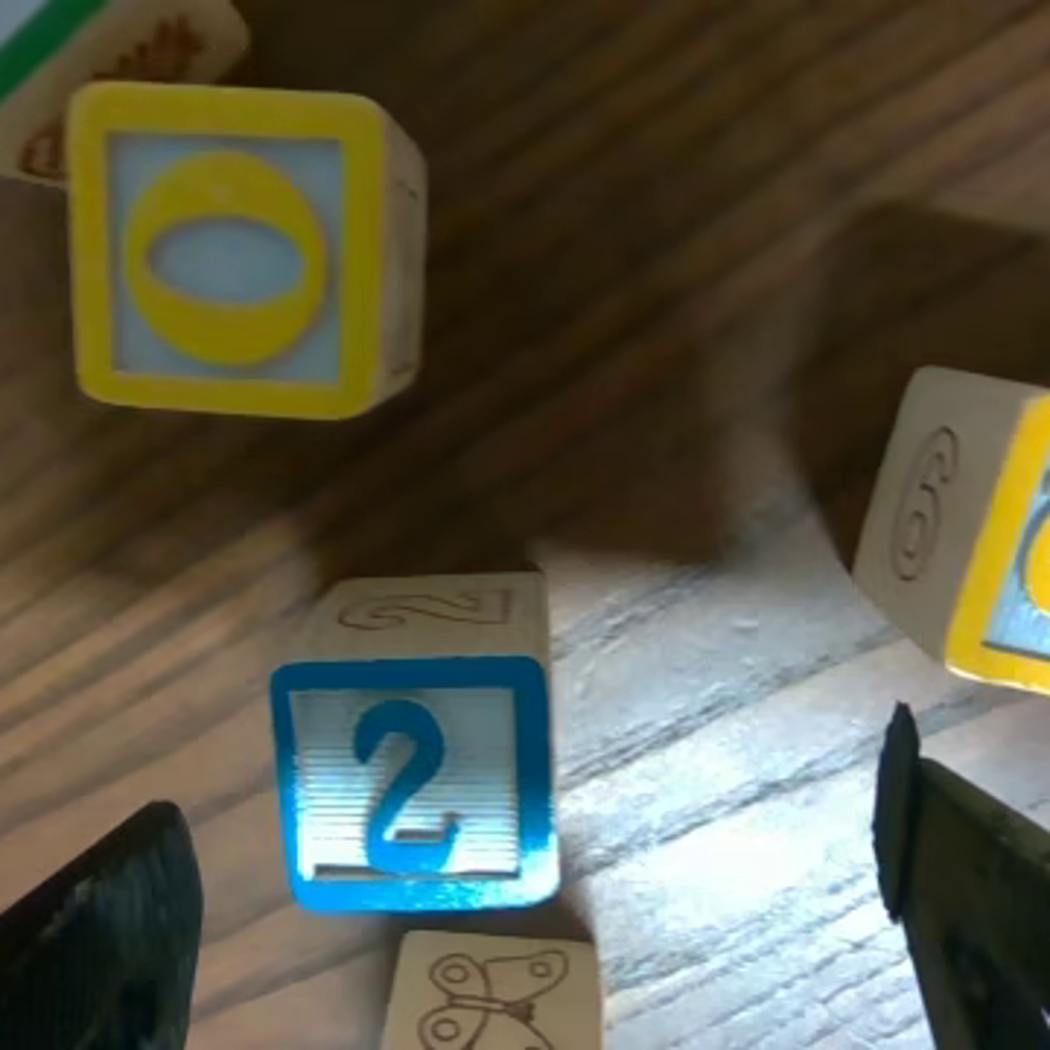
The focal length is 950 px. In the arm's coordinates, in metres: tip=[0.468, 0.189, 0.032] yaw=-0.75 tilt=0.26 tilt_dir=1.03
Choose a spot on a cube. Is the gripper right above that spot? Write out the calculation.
Cube: at (412, 683)
Where the gripper would land: (518, 828)
Offset right in the picture ~ -0.011 m
Offset up in the picture ~ 0.017 m
Picture right, in the arm's axes = (cos(yaw), sin(yaw)) = (cos(-0.75), sin(-0.75)) = (0.732, -0.682)
Picture up, in the arm's axes = (-sin(yaw), cos(yaw)) = (0.682, 0.732)
Move = offset right * picture right + offset up * picture up = -0.011 * (0.732, -0.682) + 0.017 * (0.682, 0.732) = (0.004, 0.020) m
New position = tip + move = (0.468, 0.189) + (0.004, 0.020) = (0.472, 0.209) m
Distance to move = sqrt(0.004**2 + 0.020**2) = 0.02040 m
Lined up (within 0.02 m)? 0.02040 >= 0.02, so no
